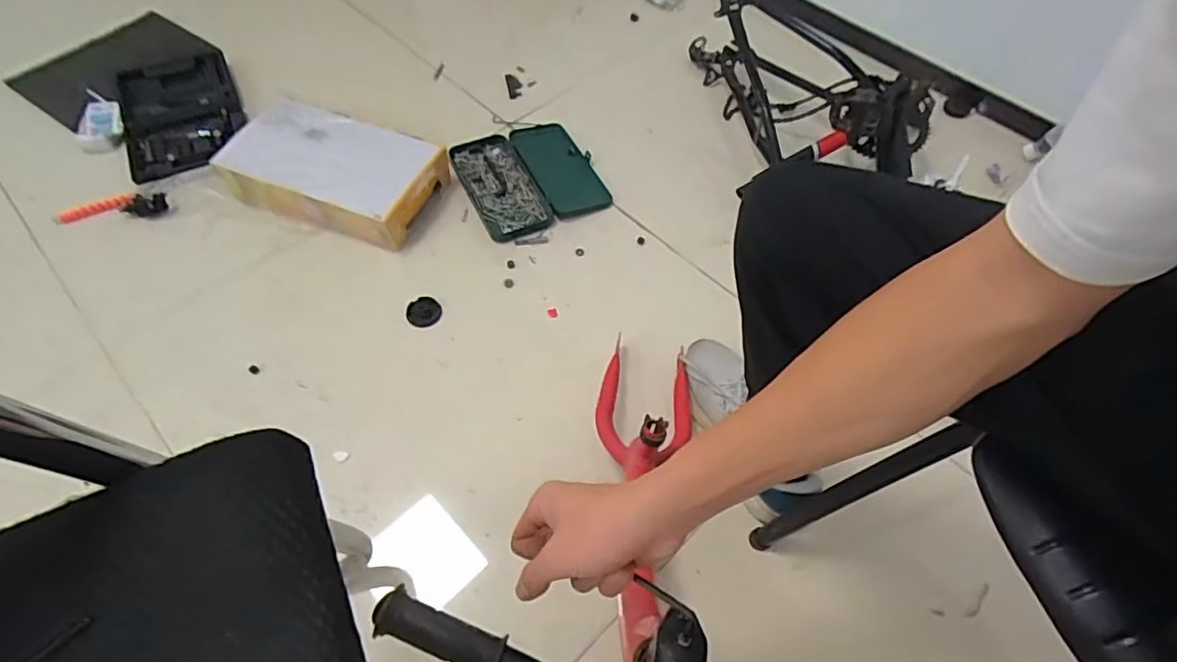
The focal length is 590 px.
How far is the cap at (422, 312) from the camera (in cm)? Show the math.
Edge pixels: (405, 312), (443, 312)
Physical size ≈ 6.1 cm
Apparent size = 443 - 405 = 38 px
Distance from the camera = focal length × physical size / apparent size = 590 × 6.1 / 38 = 94.7 cm
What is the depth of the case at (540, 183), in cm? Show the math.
Edge pixels: (467, 196), (588, 154)
Physical size ≈ 24.5 cm
Apparent size = √((588 - 467)² + (196 - 154)²) = 128 px
Distance from the camera = focal length × physical size / apparent size = 590 × 24.5 / 128 = 112.9 cm
